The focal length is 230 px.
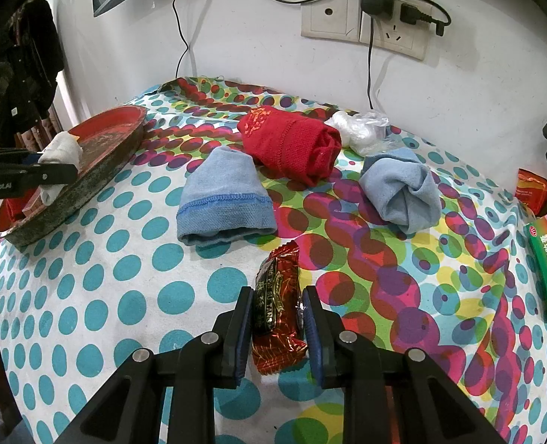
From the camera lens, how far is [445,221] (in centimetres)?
16.3

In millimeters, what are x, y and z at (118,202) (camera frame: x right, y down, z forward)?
(-156, -22, 194)

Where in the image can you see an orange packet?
[533,190]

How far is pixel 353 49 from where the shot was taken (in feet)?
0.757

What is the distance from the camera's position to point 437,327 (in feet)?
0.344

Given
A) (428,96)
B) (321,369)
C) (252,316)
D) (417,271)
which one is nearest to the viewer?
(321,369)

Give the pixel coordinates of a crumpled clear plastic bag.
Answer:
[361,130]

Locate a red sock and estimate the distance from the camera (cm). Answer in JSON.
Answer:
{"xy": [292, 146], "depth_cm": 17.1}

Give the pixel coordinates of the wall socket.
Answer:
[365,19]

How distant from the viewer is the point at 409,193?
130 millimetres

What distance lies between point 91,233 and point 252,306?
0.577ft

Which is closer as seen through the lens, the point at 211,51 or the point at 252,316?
the point at 252,316

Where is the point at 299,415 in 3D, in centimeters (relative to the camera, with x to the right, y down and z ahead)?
(1.2, 9.3, 8.2)

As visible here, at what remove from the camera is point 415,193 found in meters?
0.125

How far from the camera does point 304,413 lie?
82mm

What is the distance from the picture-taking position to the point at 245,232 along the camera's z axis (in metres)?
0.154

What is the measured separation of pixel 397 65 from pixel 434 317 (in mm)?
289

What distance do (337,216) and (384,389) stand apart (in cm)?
13.4

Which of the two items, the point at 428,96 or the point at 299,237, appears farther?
the point at 428,96

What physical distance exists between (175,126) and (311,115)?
19.7cm

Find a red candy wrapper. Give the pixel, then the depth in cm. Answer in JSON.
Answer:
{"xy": [279, 307], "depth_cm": 10.2}

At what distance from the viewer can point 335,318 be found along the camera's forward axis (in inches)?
3.47
